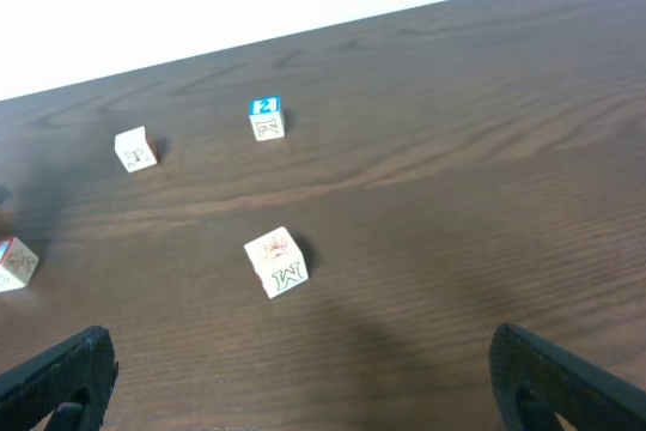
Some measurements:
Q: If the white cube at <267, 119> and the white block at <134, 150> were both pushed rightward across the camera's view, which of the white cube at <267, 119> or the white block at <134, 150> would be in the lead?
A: the white cube
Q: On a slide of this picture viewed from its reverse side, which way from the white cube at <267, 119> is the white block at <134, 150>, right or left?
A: right
